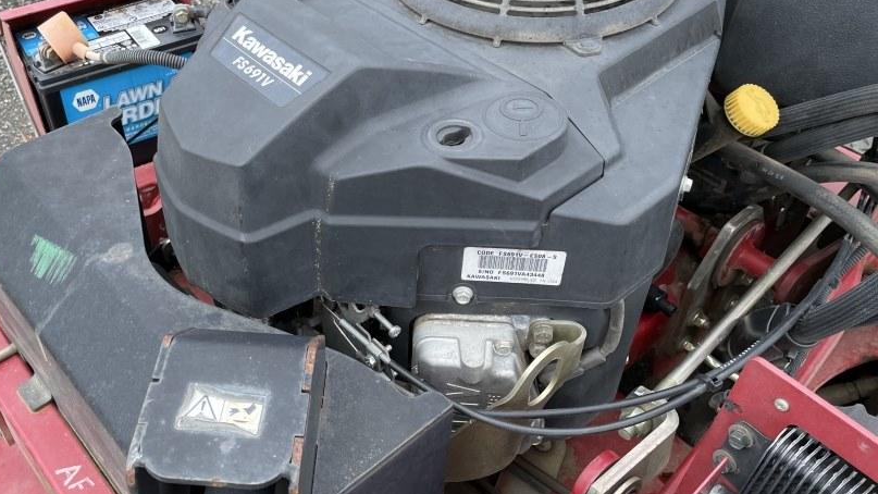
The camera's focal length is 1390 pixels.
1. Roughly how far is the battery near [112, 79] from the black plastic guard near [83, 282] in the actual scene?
Around 400 millimeters.
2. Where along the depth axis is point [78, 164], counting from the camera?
Around 1160 millimeters.
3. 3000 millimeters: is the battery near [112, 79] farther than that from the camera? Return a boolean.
False
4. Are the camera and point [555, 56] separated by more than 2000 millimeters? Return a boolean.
False
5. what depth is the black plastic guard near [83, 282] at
Around 1070 millimeters.
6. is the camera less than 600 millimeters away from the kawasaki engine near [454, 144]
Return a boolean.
False
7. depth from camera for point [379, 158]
Around 962 millimeters.
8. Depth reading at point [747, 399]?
Around 1008 millimeters.
